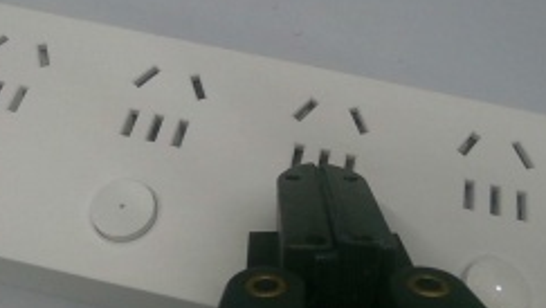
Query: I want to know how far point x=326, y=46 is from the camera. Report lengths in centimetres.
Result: 17.5 cm.
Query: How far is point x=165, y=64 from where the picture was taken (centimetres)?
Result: 12.8 cm.
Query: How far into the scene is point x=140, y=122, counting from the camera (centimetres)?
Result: 11.9 cm.
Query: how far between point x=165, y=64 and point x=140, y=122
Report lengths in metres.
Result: 0.019 m.
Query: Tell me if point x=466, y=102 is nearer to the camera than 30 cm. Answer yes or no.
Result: Yes.
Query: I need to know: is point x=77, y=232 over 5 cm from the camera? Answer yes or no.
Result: Yes.
